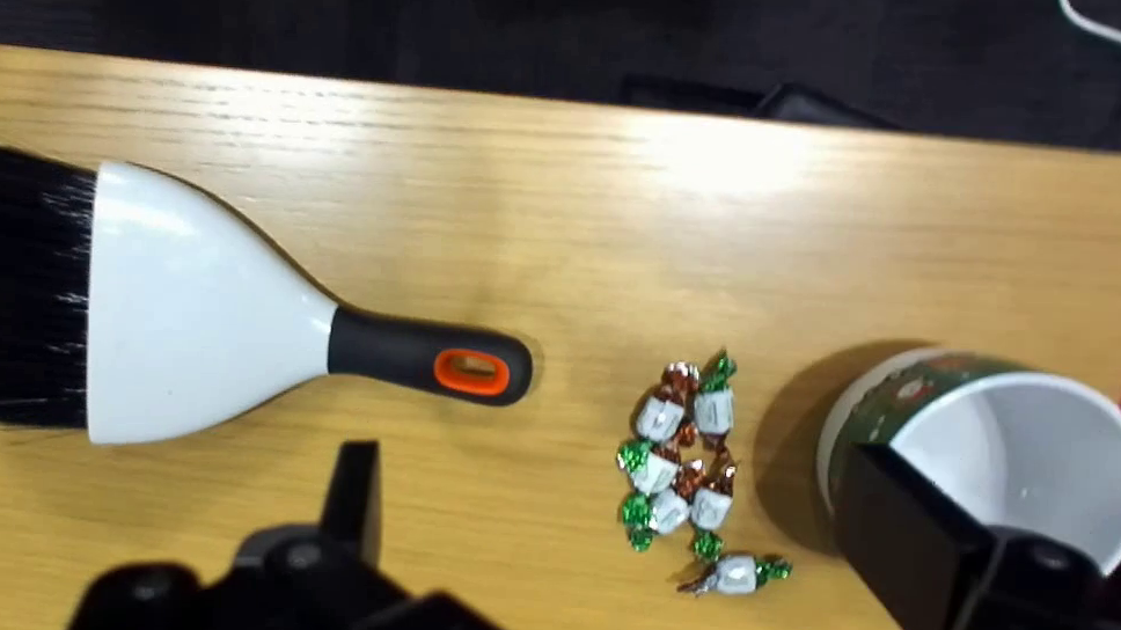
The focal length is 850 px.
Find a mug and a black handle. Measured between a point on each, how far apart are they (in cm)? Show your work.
Mug: at (1025, 444), depth ≈ 41.8 cm
Black handle: at (464, 363), depth ≈ 42.0 cm
Gap in the image plane ≈ 27.8 cm
Depth gap = 42.0 - 41.8 = 0.2 cm
Total distance = sqrt(gap in the image plane^2 + depth gap^2) = sqrt(27.8^2 + 0.2^2) = 27.8 cm
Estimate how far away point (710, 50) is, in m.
1.161
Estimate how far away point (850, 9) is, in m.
1.144
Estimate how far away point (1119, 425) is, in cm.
35.1
